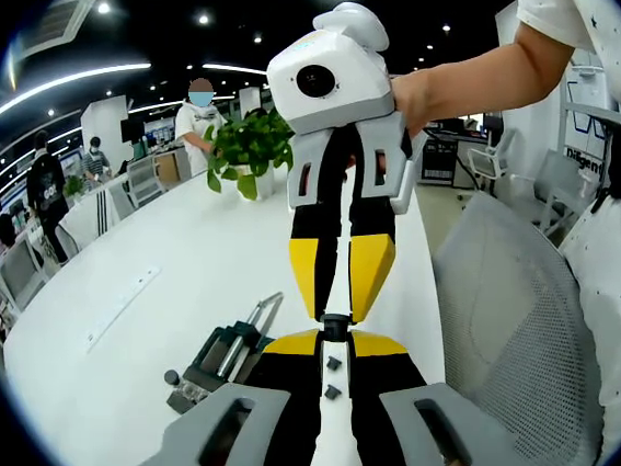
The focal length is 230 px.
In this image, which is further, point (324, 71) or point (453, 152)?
point (453, 152)

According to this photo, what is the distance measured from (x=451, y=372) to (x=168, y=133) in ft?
23.062

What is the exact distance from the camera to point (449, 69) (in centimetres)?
15.3

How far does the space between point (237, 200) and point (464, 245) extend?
2.377 ft

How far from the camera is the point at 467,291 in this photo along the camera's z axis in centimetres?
27.0

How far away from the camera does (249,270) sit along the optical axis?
17.50 inches

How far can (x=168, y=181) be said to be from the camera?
4.148 meters

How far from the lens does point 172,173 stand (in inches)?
167.07

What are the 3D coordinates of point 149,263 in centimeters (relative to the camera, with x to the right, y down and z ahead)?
(-42.4, 7.9, 49.7)

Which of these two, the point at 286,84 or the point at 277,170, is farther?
the point at 277,170

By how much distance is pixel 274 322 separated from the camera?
1.070 ft

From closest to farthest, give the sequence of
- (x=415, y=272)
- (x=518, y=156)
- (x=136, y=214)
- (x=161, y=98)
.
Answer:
(x=415, y=272), (x=136, y=214), (x=518, y=156), (x=161, y=98)

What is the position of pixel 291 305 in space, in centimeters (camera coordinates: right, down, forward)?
(-3.1, 11.4, 35.4)

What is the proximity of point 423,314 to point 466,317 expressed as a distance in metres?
0.068

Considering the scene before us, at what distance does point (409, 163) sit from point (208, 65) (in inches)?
245.70

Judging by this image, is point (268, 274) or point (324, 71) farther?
point (268, 274)

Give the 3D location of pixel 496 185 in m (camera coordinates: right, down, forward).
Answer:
(1.913, -0.495, 1.795)

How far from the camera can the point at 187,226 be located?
0.667 metres

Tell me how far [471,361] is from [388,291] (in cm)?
18.0

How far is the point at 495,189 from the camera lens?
180.0cm

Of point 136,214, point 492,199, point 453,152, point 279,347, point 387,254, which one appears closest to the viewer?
point 279,347

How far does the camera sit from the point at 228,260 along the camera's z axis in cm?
48.2

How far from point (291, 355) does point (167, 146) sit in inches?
251.77
